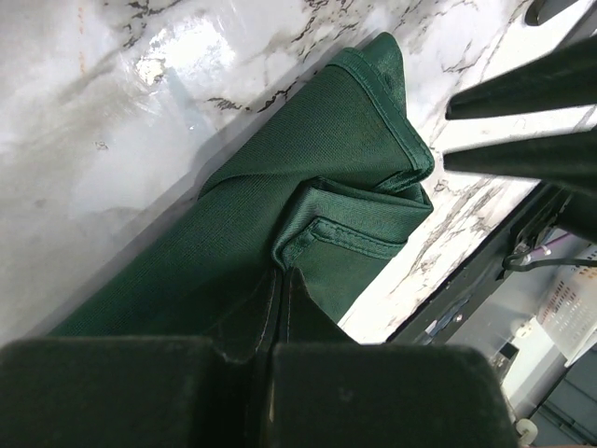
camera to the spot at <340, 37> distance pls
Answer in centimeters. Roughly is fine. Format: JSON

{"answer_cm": 12}

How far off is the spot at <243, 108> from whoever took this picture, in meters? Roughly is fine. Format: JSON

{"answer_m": 0.11}

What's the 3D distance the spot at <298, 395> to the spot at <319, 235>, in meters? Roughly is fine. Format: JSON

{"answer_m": 0.11}

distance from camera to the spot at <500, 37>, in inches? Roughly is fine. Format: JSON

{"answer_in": 7}

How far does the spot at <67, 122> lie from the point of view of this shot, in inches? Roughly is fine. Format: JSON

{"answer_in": 3}

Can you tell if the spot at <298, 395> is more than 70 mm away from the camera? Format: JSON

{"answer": false}

